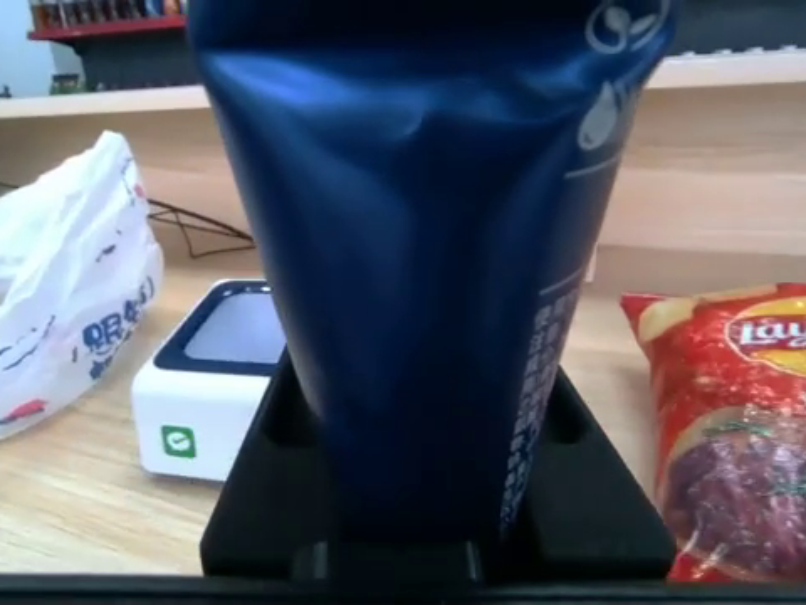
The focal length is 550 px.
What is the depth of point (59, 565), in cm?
23.9
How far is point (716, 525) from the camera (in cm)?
18.3
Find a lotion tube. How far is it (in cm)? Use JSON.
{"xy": [435, 252], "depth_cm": 4.5}
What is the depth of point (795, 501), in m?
0.176
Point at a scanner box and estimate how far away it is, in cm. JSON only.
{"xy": [209, 395], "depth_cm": 25.5}
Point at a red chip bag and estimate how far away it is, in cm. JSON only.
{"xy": [779, 429], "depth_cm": 19.7}
